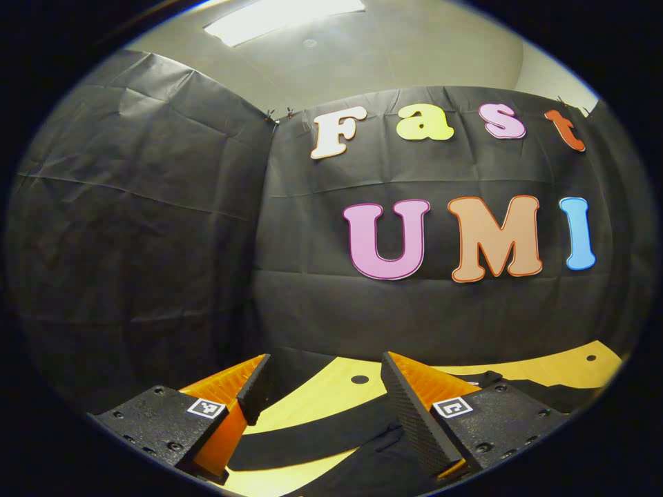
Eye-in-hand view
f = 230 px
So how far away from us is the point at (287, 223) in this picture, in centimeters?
88.4 centimeters.

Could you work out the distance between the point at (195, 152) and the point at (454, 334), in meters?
roughly 1.124 meters

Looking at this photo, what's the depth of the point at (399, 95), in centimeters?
Depth: 71.6 centimeters.

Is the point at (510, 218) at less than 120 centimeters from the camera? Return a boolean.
true

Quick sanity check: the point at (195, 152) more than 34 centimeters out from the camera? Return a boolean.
true

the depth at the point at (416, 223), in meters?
Depth: 0.646 meters.

